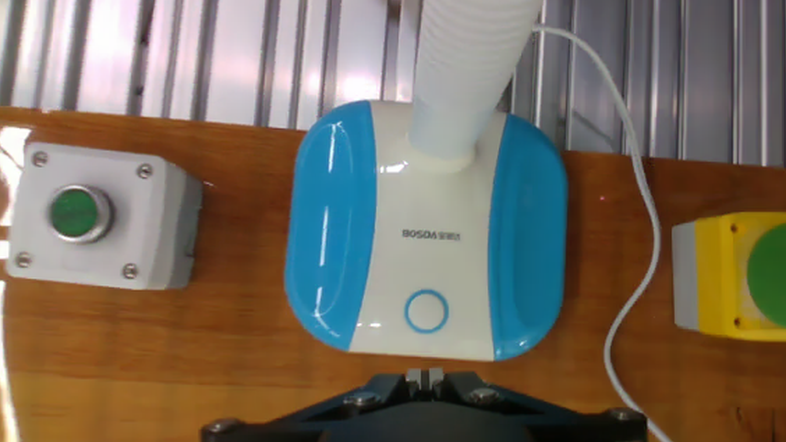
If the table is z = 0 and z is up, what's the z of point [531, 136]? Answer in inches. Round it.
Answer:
1 inch.
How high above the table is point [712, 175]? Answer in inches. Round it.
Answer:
0 inches.
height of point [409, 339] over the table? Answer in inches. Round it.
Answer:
1 inch.
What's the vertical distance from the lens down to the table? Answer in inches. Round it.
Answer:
16 inches.
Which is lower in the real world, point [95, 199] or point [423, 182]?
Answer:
Point [423, 182].
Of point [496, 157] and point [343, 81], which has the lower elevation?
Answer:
Point [343, 81].
